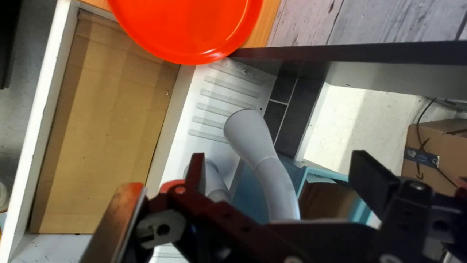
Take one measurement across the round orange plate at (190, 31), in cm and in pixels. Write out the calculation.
Real size ≈ 14.4 cm
Edge pixels: (127, 32), (251, 32)
Size in the image = 251 − 127 = 124 px
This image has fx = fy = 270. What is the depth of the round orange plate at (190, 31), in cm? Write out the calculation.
Depth = focal length × real size ÷ size in the image = 270 × 14.4 ÷ 124 = 31.4 cm
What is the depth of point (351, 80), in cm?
23.6
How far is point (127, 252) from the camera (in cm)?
8.1
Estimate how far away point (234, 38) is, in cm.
33.2
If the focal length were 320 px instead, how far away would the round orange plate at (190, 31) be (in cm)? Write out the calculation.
Depth = focal length × real size ÷ size in the image = 320 × 14.4 ÷ 124 = 37.2 cm
